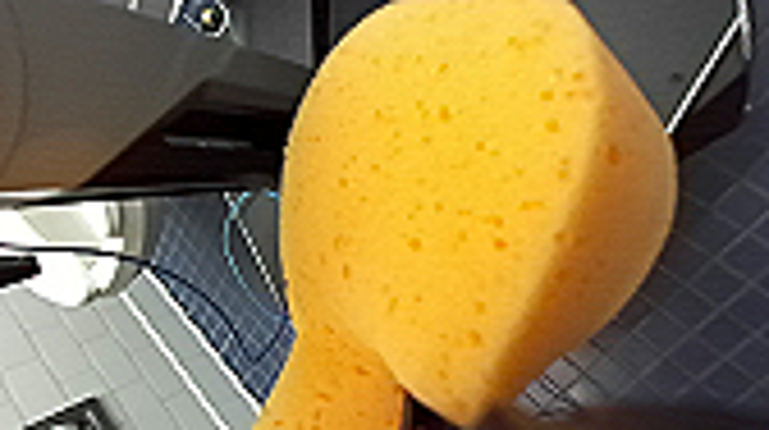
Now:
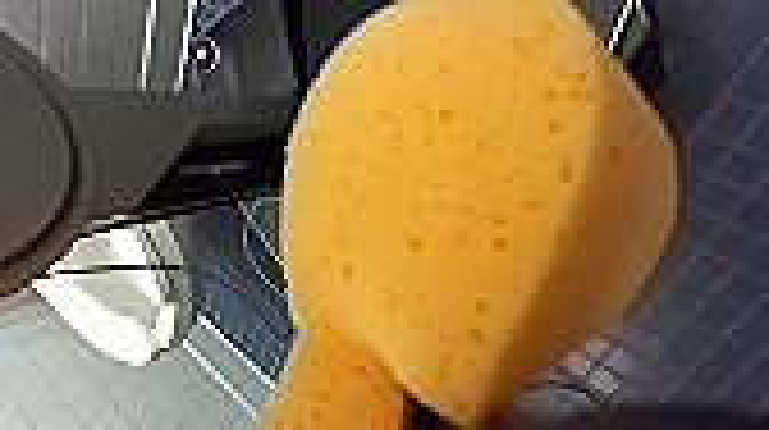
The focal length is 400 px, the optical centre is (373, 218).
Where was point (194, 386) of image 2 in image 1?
[134, 353]
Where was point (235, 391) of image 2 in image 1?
[180, 363]
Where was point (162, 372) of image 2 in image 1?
[98, 329]
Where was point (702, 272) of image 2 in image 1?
[713, 283]
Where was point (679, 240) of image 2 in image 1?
[694, 245]
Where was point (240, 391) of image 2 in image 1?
[185, 364]
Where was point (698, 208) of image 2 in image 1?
[719, 212]
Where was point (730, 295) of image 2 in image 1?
[739, 311]
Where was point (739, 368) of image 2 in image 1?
[737, 393]
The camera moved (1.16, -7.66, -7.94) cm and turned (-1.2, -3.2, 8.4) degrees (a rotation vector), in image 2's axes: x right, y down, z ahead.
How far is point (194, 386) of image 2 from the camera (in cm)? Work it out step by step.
Same point in image 1: (134, 353)
Lens distortion: small
With the camera's turn undone = (134, 353) rotated by (1.2, 3.2, -8.4) degrees = (185, 370)
Parallax in y = 370 − 386 = -16 px
Pixels from centre = 370 − 218 = 152 px
Depth = (focal length × move down − pixels from centre × move ahead) / parallax = (400 × (-7.66) − 152 × (-7.94)) / (-16) = (-3064 − (-1206.88)) / (-16) = -1857.12 / (-16) = 116.1 cm
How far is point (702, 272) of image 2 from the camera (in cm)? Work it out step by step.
Same point in image 1: (713, 283)
Lens distortion: small
With the camera's turn undone = (713, 283) rotated by (1.2, 3.2, -8.4) degrees = (758, 223)
Parallax in x = 758 − 702 = 56 px
Pixels from centre = 758 − 373 = 385 px
Depth = (focal length × move right − pixels from centre × move ahead) / parallax = (400 × 1.16 − 385 × (-7.94)) / 56 = (464 − (-3056.9)) / 56 = 3520.9 / 56 = 62.9 cm
